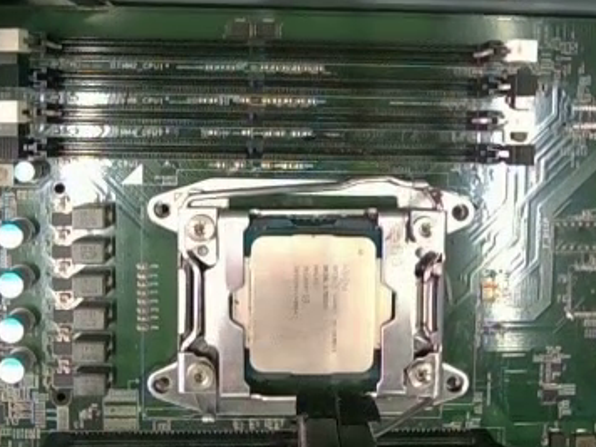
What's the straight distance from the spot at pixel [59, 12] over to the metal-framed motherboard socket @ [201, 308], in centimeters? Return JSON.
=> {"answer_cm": 10}
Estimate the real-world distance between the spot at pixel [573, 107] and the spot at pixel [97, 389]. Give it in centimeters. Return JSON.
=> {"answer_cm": 18}
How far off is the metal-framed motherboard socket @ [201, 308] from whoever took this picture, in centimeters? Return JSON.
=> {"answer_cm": 21}
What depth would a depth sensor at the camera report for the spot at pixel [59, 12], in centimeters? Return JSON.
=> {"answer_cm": 20}
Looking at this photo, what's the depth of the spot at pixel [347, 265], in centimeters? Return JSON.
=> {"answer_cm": 21}
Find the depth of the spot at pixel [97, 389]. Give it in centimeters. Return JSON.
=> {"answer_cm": 21}
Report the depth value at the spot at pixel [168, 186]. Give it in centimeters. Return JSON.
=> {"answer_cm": 21}
